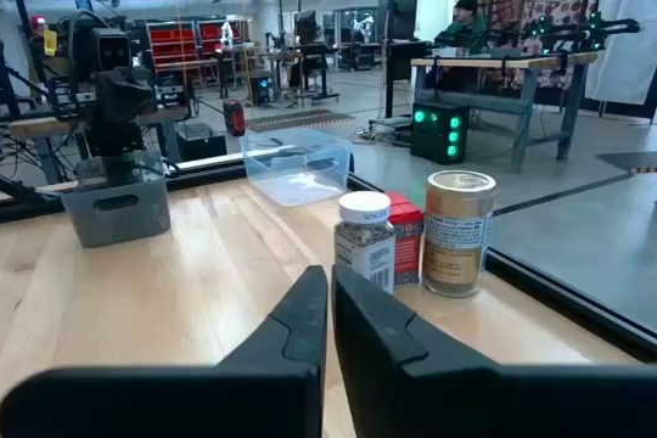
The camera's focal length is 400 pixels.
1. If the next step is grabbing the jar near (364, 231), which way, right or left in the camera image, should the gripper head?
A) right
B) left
A)
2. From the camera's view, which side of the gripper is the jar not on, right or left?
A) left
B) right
A)
